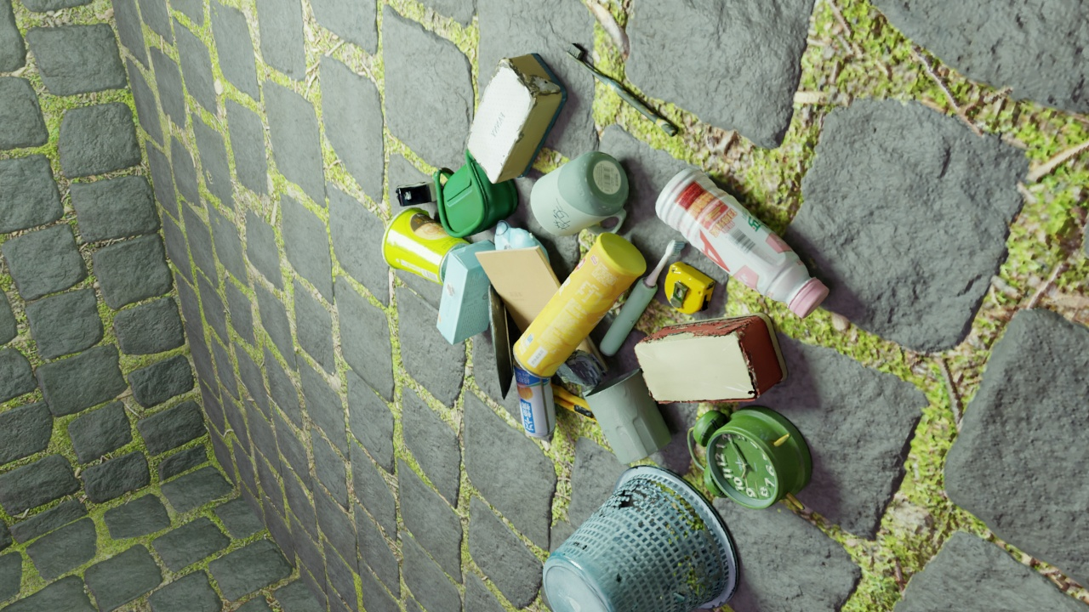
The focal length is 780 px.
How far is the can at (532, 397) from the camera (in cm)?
119.5
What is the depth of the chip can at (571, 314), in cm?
101.1
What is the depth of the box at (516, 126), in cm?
104.3
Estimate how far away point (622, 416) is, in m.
1.019
